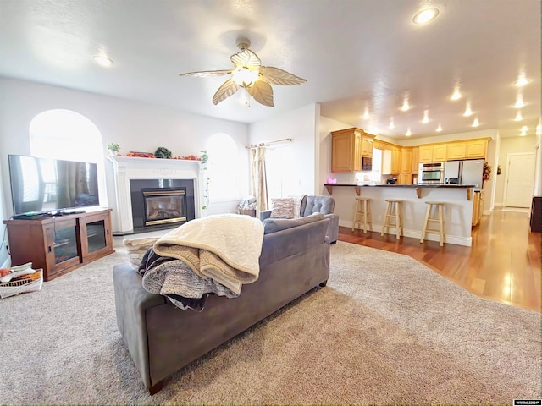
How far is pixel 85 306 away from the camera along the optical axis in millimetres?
2096

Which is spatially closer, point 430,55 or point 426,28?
point 426,28

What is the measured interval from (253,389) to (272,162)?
492cm

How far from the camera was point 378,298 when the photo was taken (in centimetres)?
217

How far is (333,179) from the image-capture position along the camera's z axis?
17.7 feet

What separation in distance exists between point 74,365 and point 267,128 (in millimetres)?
5259

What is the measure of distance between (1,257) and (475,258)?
6.57m

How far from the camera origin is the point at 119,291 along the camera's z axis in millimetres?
1494

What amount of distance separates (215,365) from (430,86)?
4768mm

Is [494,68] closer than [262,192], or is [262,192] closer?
[494,68]

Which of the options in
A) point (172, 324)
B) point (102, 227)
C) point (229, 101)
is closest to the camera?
point (172, 324)

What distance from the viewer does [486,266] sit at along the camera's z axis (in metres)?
2.89

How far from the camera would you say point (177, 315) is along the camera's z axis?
4.07ft

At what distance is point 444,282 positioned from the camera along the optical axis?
246cm

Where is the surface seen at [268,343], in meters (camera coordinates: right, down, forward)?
(-0.02, 1.01, 1.58)

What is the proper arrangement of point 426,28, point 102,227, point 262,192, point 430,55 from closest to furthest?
point 426,28
point 430,55
point 102,227
point 262,192

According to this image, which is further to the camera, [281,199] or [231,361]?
[281,199]

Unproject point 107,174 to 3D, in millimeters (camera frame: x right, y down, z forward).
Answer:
(-3073, -532, 4137)

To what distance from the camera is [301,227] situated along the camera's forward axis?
6.44 ft

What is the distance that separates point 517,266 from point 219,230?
12.8 ft

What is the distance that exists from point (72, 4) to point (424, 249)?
5189 mm

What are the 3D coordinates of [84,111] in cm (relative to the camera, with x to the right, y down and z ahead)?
(-325, -160, 383)

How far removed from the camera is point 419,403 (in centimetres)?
115
